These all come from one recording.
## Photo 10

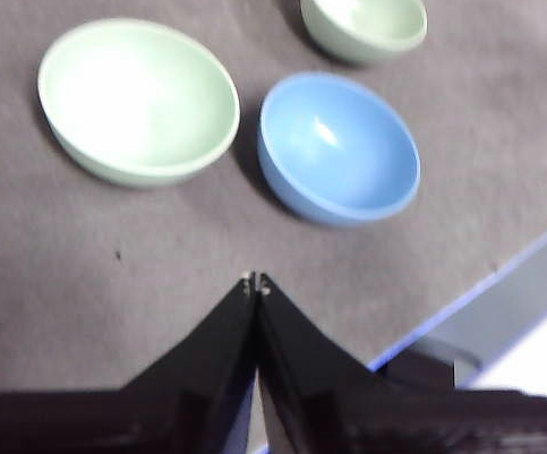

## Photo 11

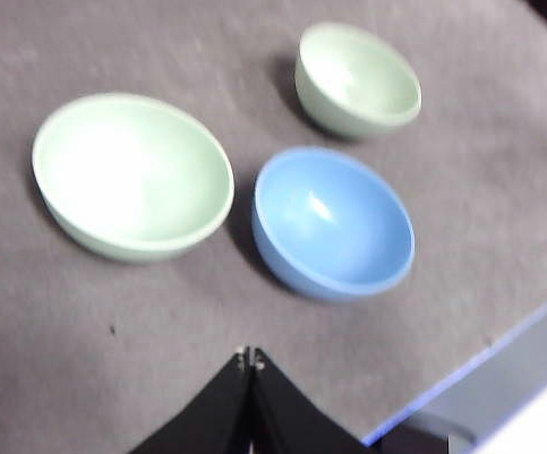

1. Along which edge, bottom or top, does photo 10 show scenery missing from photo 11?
Bottom.
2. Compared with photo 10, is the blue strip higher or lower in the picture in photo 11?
Lower.
